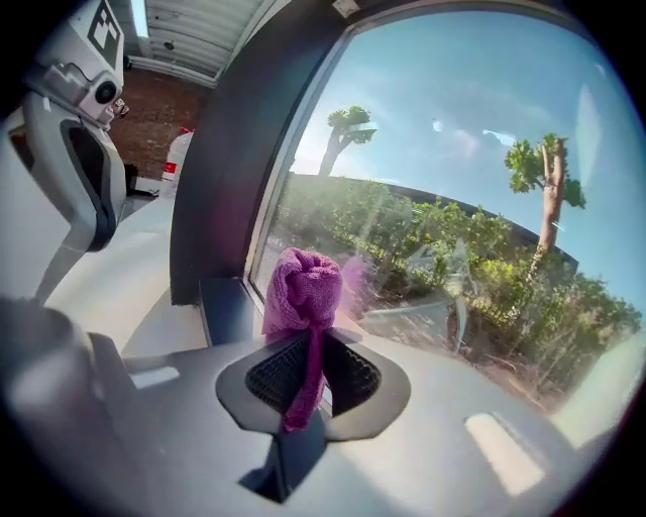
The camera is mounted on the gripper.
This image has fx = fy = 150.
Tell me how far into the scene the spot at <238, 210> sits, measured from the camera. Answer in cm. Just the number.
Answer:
21
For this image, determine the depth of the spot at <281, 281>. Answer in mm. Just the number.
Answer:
101
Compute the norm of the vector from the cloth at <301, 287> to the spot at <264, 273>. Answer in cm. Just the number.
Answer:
17
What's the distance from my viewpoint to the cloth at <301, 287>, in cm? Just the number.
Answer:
10
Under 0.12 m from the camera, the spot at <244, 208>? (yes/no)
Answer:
no
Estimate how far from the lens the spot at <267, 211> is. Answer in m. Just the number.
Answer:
0.23
